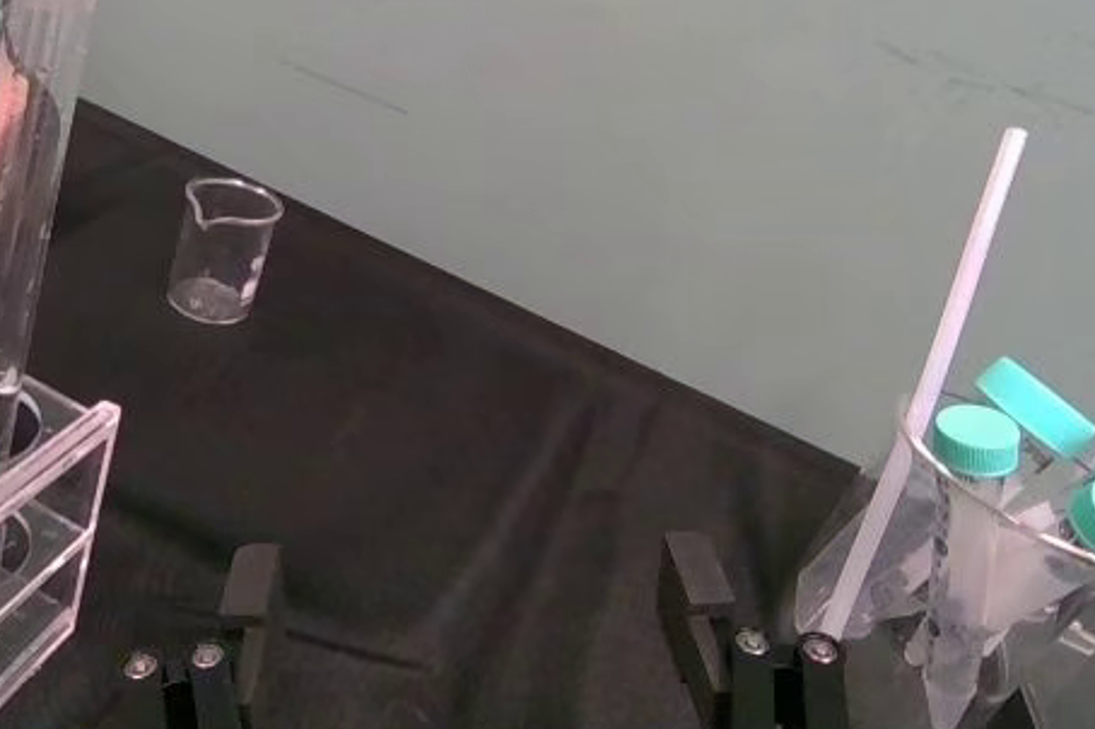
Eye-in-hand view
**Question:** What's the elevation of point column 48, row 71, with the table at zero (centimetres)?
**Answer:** 14.8 centimetres

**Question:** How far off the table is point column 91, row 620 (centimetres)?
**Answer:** 0.0 centimetres

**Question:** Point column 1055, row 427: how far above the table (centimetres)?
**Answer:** 11.1 centimetres

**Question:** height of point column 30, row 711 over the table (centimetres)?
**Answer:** 0.0 centimetres

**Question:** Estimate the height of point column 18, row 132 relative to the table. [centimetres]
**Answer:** 13.4 centimetres

